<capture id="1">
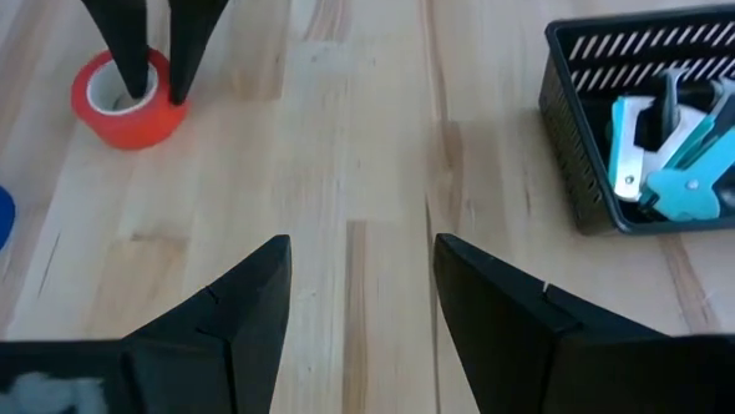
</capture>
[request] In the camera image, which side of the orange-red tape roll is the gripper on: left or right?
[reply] Right
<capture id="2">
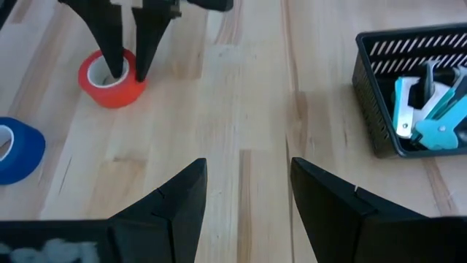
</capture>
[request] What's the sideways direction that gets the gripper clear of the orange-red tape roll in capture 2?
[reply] Right
